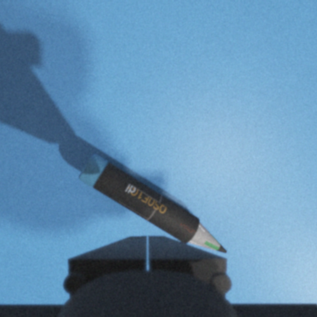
Depth reading at the marker at x=147, y=203? Answer in a sentence. -> The camera sees the marker at x=147, y=203 at a depth of 0.148 metres.
Depth estimate for pixel x=103, y=209, please. Answer in a sentence. -> From the lens, pixel x=103, y=209 is about 0.165 metres away.
More than 0.07 metres between the camera and pixel x=86, y=238? Write 1 for yes and 0 for no. -> 1
How far do you reckon the marker at x=147, y=203 is from pixel x=103, y=209? Answer in a sentence. -> The actual distance between the marker at x=147, y=203 and pixel x=103, y=209 is close to 0.034 metres.
